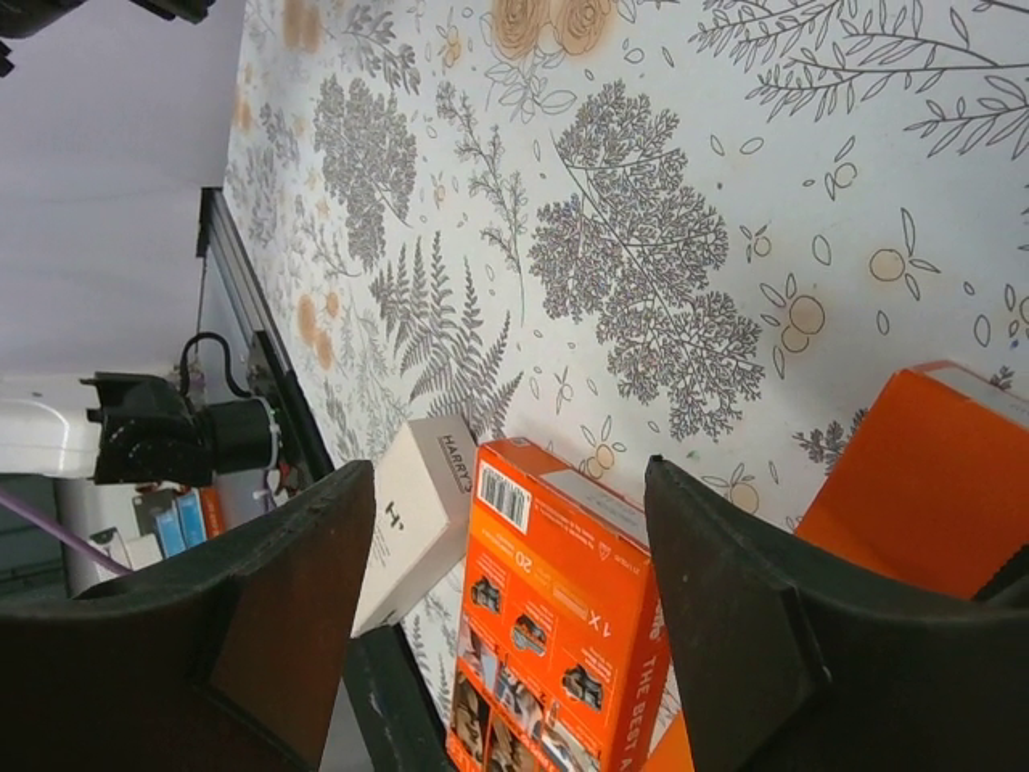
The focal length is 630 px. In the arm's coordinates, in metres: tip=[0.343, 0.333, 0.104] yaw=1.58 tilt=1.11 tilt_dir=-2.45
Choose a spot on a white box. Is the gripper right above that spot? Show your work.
White box: at (426, 470)
Spot straight below the gripper: (725, 436)
Error right in the image ≈ -0.135 m
Error up in the image ≈ -0.031 m
Image right, in the arm's axes = (cos(yaw), sin(yaw)) = (cos(1.58), sin(1.58)) = (-0.009, 1.000)
Image up, in the arm's axes = (-sin(yaw), cos(yaw)) = (-1.000, -0.009)
Move = error right × image right + error up × image up = -0.135 × (-0.009, 1.000) + (-0.031) × (-1.000, -0.009) = (0.032, -0.135) m
New position = tip + move = (0.343, 0.333) + (0.032, -0.135) = (0.375, 0.198) m
Distance to move = √(0.032² + (-0.135)²) = 0.139 m
Lined up (within 0.02 m)? 0.139 ≥ 0.02, so no
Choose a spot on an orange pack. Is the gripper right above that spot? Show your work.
Orange pack: at (563, 644)
Spot straight below the gripper: (725, 436)
Error right in the image ≈ -0.052 m
Error up in the image ≈ -0.085 m
Image right, in the arm's axes = (cos(yaw), sin(yaw)) = (cos(1.58), sin(1.58)) = (-0.009, 1.000)
Image up, in the arm's axes = (-sin(yaw), cos(yaw)) = (-1.000, -0.009)
Move = error right × image right + error up × image up = -0.052 × (-0.009, 1.000) + (-0.085) × (-1.000, -0.009) = (0.085, -0.051) m
New position = tip + move = (0.343, 0.333) + (0.085, -0.051) = (0.428, 0.282) m
Distance to move = √(0.085² + (-0.051)²) = 0.099 m
Lined up (within 0.02 m)? 0.099 ≥ 0.02, so no
